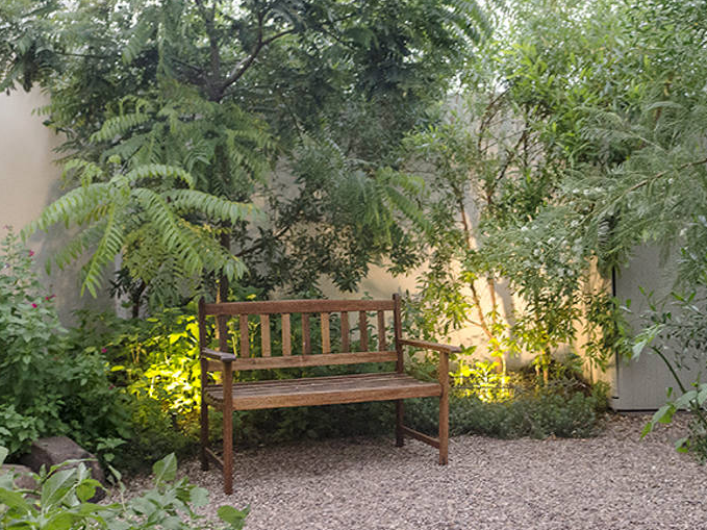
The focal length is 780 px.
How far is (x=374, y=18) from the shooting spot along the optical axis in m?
4.11

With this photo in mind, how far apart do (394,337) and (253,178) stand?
1.18m

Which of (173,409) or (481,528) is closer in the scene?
(481,528)

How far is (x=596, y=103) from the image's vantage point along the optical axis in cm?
425

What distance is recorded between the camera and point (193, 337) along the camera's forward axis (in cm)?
414

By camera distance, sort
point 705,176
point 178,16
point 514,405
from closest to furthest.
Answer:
point 705,176
point 178,16
point 514,405

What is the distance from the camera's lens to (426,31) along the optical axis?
4.11 m

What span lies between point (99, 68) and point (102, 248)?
126 cm

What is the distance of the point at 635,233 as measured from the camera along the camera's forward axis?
2.80 metres

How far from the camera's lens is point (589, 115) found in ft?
14.0

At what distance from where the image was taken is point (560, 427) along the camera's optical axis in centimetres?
439

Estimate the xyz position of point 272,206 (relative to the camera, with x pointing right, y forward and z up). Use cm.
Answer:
(-47, 462, 34)

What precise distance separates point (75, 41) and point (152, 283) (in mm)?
1241

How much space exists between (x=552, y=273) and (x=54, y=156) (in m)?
2.97

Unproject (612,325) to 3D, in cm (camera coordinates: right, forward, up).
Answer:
(155, 460, -36)

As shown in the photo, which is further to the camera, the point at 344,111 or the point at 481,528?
the point at 344,111

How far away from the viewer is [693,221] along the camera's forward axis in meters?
2.08

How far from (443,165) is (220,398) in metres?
2.03

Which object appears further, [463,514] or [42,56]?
[42,56]

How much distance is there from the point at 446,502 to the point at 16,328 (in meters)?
1.90

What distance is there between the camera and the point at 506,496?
326 centimetres

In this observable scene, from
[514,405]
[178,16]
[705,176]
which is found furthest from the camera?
[514,405]

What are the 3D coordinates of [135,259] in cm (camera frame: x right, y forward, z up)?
(-100, 366, 2)
